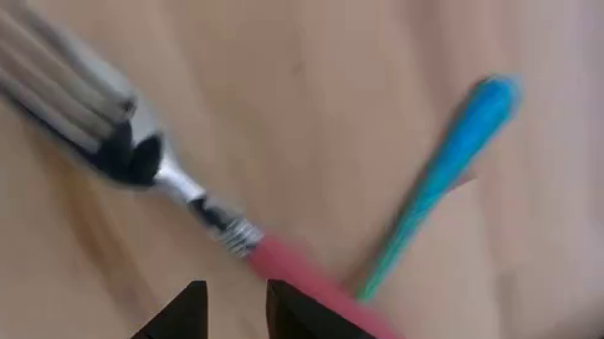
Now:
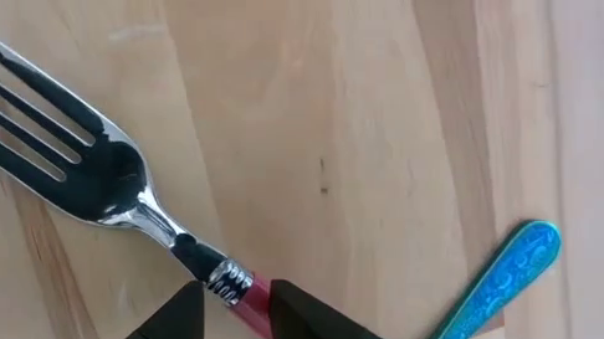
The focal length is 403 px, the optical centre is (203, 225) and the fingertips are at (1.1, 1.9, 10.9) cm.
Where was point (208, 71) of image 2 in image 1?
out of view
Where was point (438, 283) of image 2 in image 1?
[408, 155]
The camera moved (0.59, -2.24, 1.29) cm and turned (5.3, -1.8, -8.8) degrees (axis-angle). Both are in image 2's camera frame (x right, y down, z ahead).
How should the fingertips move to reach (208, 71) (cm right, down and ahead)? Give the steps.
Same point in image 1: out of view, so can't triangulate
Depth ≈ 10.9 cm
Right of the camera = (x − centre x) × depth ÷ focal length = (208 − 203) × 10.9 ÷ 403 = 0.1 cm
Down from the camera = (y − centre y) × depth ÷ focal length = (71 − 225) × 10.9 ÷ 403 = -4.2 cm
From the fingertips = (right, down, depth) − fingertips = (0.1, -4.2, 10.9) − (1.1, 1.9, 10.9) = (-1.0, -6.1, 0.0) cm
If I closed now, would that point be between the fingertips? no
